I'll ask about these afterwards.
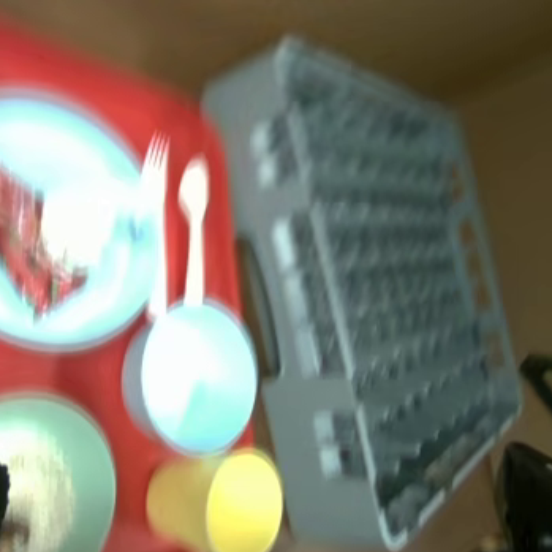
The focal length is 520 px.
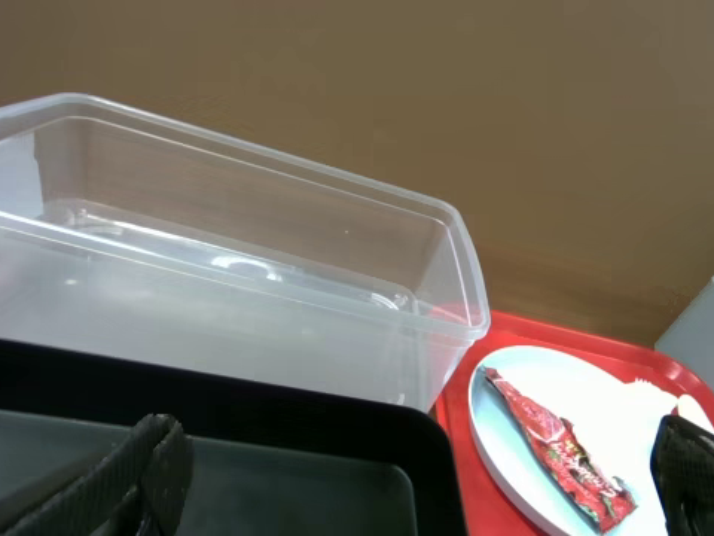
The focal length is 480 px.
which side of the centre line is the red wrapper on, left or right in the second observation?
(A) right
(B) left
A
